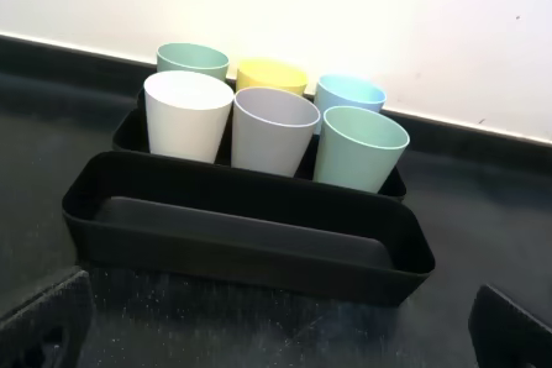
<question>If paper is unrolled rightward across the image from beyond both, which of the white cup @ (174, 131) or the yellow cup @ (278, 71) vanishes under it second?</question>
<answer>the yellow cup</answer>
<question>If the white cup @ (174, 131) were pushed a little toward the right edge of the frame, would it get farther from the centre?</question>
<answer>no</answer>
